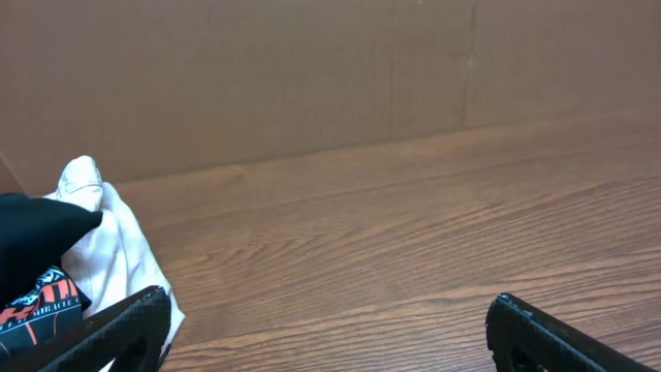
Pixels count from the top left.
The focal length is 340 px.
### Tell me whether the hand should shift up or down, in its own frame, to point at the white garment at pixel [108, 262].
down

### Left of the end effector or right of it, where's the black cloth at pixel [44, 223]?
left

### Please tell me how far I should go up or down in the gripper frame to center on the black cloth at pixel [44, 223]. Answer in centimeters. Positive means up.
-5.6

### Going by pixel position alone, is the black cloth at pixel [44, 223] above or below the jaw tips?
above

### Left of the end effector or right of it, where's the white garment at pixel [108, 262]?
left

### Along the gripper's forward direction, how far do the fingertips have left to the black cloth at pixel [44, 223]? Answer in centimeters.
13.0

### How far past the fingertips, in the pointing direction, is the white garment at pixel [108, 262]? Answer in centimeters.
16.7

